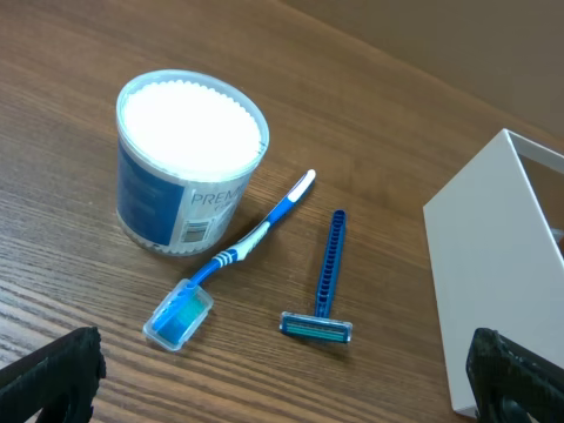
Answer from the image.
(1) Current distance from fingertips to the blue razor near <316, 327>? Tell me briefly.
Solution: Around 5.7 in, I'd say.
(2) need to line the fingers up with the container near <178, 203>, which way, left or right? Answer in a sentence.
Solution: I'd say left.
(3) how far in front of the tool tip is the container near <178, 203>, along the approach
Tell me briefly.
Solution: 4.3 in along the approach axis.
